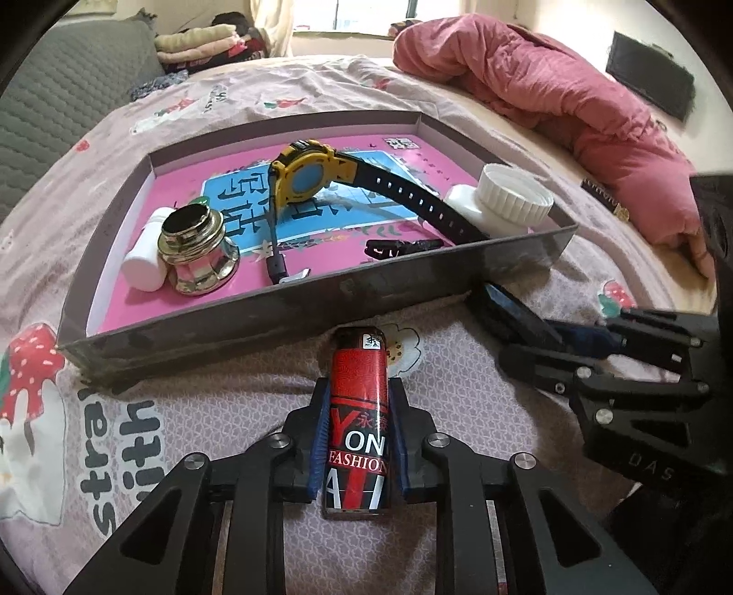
Which sits further from the lens, the brass cap near (197, 247) or the yellow watch near (304, 176)?
=> yellow watch
depth of the white lidded jar near (509, 201) relative to the small white bottle near (146, 265), how much more
Use millimetres. Just the number.
=> 27
what is the distance from camera to the black clip near (398, 247) minus the distance to the point at (404, 415)
Use millimetres. Just the number.
=> 39
Report the depth value at the grey box near (320, 298). Use millimetres. Just the number.
=> 107
Say the depth of the point at (167, 262). Use millimetres. Just the number.
=> 112
Depth estimate for the point at (494, 149), please. Use millimetres. Just the number.
=> 307
